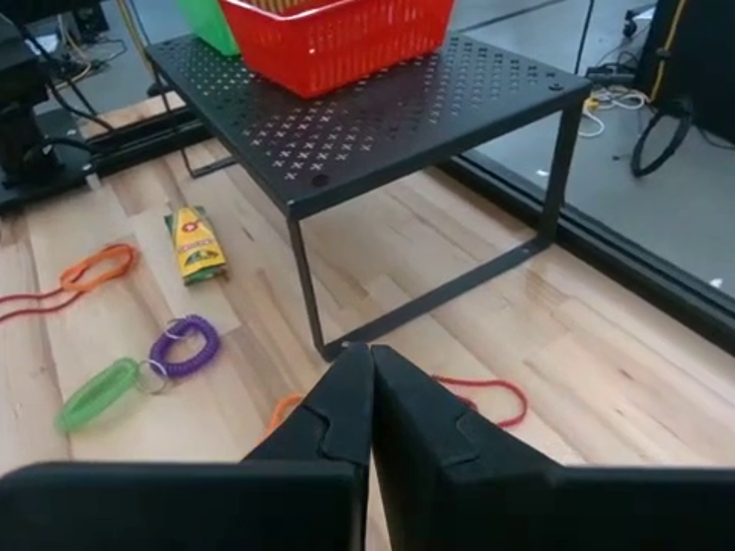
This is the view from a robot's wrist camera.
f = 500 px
What's the distance to the point at (556, 167) from the camera position, in m? A rough figure will do.
Answer:
0.37 meters
What's the distance to the point at (210, 208) from the camera position, in m? A rough figure will do.
Answer:
0.49 meters
What's the distance to the point at (688, 74) from the camera position, in m? A rough figure will do.
Answer:
2.05 meters
What's the distance to the point at (356, 159) from the camera position, in m? A rough figure will do.
Answer:
0.27 meters
What's the distance to the point at (238, 25) from the camera position, in m? A rough figure will do.
Answer:
0.34 meters
What's the distance to the point at (193, 225) from the camera position, in m? A rough figure will do.
Answer:
0.44 meters
